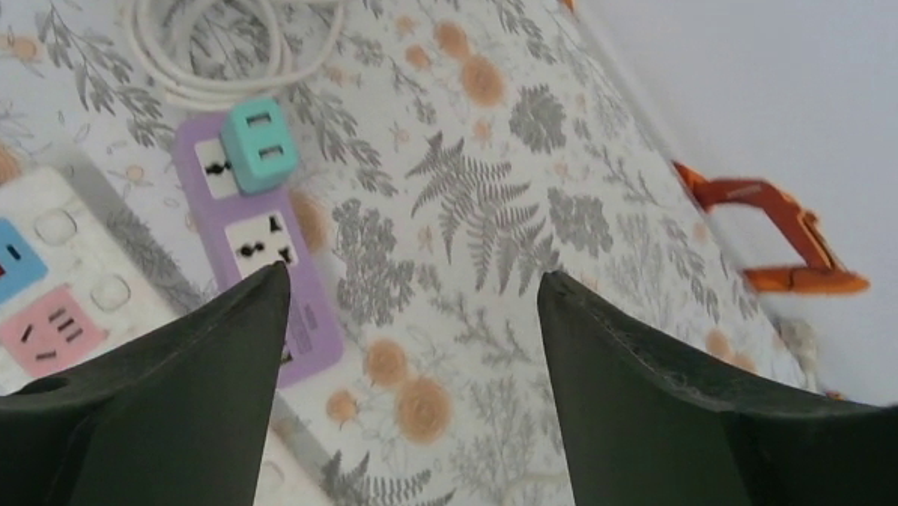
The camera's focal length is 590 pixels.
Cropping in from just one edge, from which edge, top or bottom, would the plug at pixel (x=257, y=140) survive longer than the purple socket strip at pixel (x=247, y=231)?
Bottom
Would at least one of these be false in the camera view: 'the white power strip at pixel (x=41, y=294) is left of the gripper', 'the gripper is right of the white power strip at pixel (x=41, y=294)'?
No
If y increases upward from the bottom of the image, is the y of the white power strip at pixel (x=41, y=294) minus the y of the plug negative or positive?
Negative
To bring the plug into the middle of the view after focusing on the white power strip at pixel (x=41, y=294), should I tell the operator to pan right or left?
Right
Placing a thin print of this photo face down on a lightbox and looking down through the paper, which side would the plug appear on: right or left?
Right
